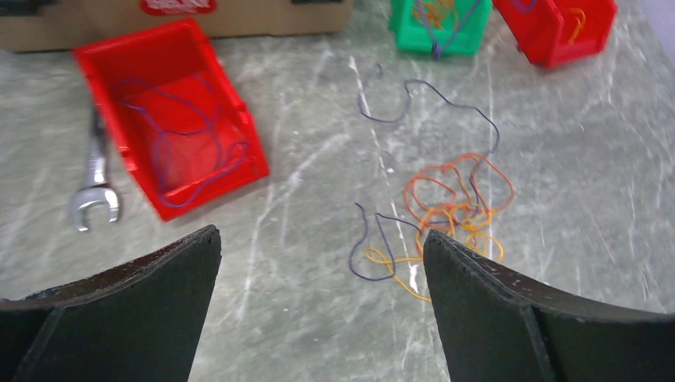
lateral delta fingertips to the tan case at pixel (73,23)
11.1 in to the left, more or less.
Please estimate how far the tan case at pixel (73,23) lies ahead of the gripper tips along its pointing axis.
Roughly 11.5 in.
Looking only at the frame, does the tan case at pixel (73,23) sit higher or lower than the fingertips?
The tan case at pixel (73,23) is higher in the frame.
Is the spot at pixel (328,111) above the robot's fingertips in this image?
Yes.
